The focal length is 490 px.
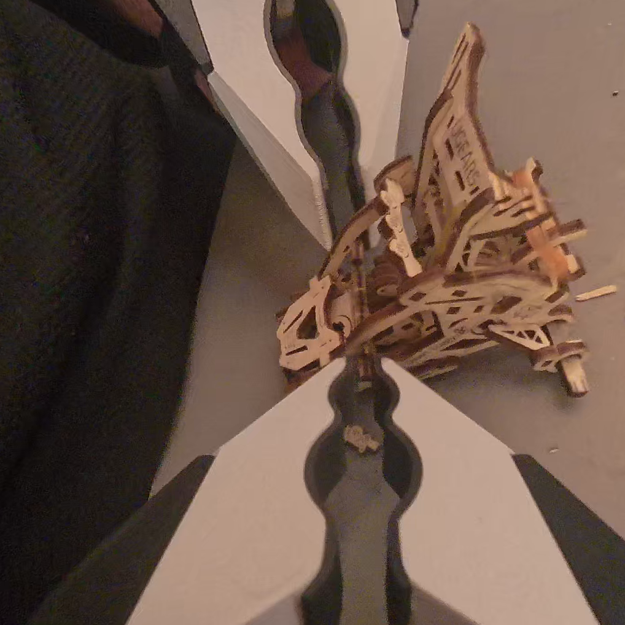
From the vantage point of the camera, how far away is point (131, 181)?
8.31 inches

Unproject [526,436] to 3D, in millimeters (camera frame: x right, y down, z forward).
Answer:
(66, 39, 142)

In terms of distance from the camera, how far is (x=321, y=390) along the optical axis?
0.369ft

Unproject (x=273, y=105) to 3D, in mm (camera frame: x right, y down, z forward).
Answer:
(-10, -61, 171)

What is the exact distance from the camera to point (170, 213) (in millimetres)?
243

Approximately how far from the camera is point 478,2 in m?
0.25

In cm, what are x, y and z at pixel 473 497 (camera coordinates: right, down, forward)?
(2.8, 3.2, 7.8)

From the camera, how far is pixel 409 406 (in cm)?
10.4

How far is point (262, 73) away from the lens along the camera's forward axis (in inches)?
6.75

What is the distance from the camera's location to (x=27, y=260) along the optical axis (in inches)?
6.47

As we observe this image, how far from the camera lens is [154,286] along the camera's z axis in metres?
0.22

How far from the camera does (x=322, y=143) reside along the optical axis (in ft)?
0.84
